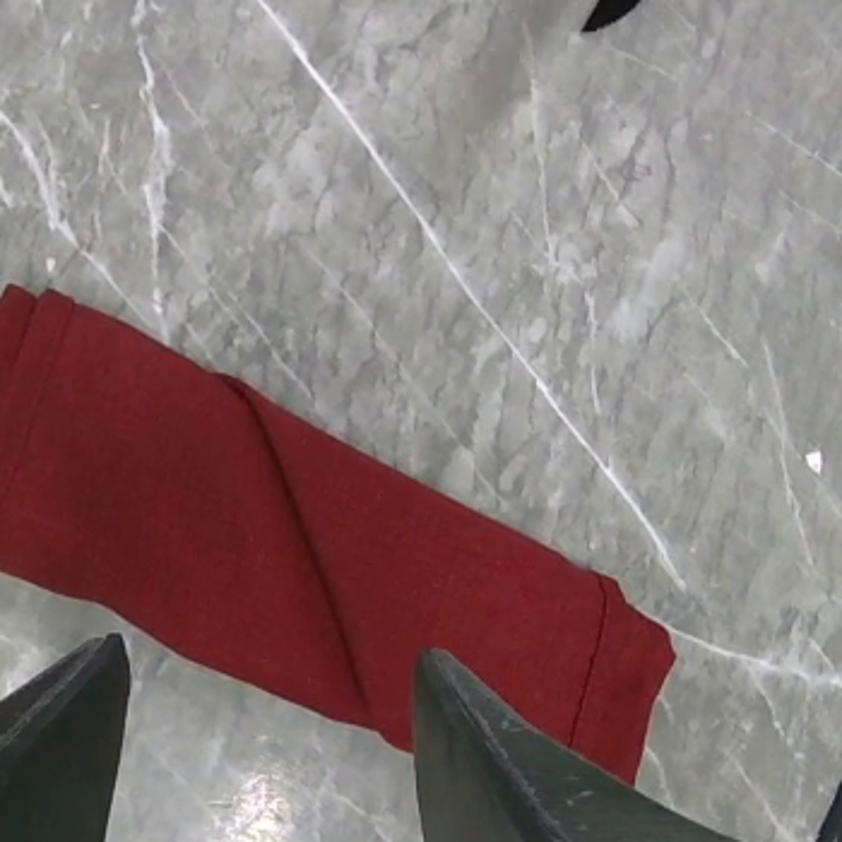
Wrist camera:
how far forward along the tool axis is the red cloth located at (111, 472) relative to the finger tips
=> about 12.1 cm
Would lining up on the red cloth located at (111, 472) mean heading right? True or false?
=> false
